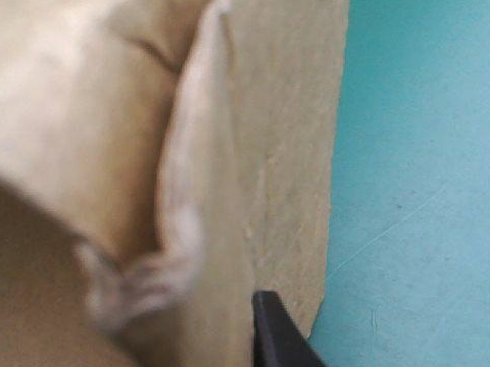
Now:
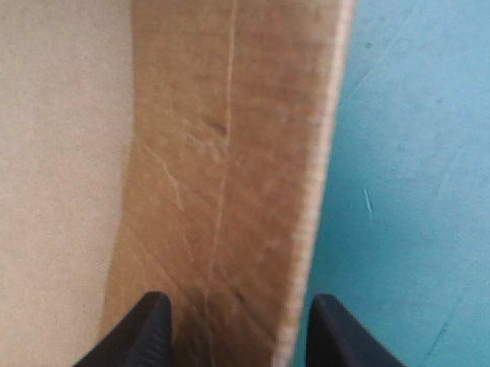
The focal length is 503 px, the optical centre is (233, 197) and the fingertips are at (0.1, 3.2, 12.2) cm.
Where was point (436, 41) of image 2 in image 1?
[451, 217]
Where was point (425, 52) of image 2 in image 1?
[441, 222]
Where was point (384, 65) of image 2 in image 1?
[408, 222]
